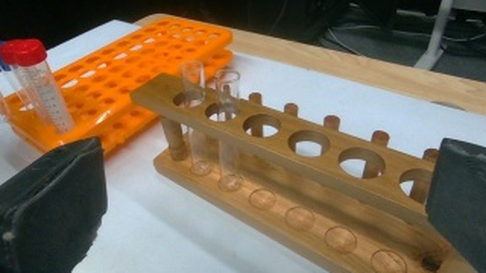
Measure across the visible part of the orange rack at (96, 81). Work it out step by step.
Real size ~ 24.1 cm
Edges: (27, 140), (230, 34)
Size in the image = sqrt((230 - 27)**2 + (140 - 34)**2) = 229 px
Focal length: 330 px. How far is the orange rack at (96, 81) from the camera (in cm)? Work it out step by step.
Depth = focal length * real size / size in the image = 330 * 24.1 / 229 = 34.7 cm
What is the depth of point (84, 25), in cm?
122.4
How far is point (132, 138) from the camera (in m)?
0.337
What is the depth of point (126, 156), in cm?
31.7
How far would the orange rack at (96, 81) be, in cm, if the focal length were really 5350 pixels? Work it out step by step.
Depth = focal length * real size / size in the image = 5350 * 24.1 / 229 = 563.0 cm
